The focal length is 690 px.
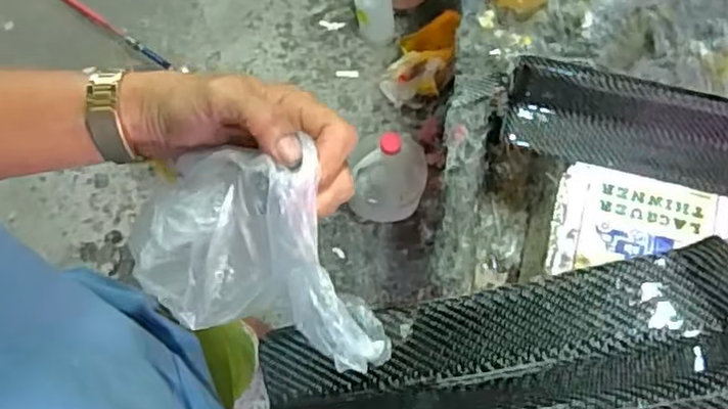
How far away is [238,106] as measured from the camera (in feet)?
1.108

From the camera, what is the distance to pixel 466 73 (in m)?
0.798

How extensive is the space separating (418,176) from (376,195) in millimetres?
94

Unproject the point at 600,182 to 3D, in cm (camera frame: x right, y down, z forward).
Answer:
(21.1, -2.0, 61.7)

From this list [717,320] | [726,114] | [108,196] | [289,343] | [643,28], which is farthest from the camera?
[108,196]

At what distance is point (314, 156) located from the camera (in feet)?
1.098

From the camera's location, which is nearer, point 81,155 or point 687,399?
point 687,399

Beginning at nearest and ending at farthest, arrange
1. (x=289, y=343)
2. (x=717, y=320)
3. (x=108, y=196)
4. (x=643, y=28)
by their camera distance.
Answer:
(x=717, y=320) → (x=289, y=343) → (x=643, y=28) → (x=108, y=196)

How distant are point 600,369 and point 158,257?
247mm

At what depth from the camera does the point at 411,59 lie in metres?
1.404

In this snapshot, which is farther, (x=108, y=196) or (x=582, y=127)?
(x=108, y=196)

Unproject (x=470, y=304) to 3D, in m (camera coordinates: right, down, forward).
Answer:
(0.058, 0.054, 0.375)

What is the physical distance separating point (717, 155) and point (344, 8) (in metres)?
1.134

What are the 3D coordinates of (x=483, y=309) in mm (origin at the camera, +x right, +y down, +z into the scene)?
(64, 56, 372)

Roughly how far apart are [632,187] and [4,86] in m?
0.495

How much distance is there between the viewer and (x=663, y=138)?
0.618 metres

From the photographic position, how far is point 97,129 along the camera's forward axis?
402 millimetres

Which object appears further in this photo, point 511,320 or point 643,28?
point 643,28

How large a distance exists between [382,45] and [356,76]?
9.1cm

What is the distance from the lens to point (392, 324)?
38.6 centimetres

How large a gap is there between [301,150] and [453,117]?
1.511ft

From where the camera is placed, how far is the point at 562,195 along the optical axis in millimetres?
619

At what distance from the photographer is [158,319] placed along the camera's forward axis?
559 mm
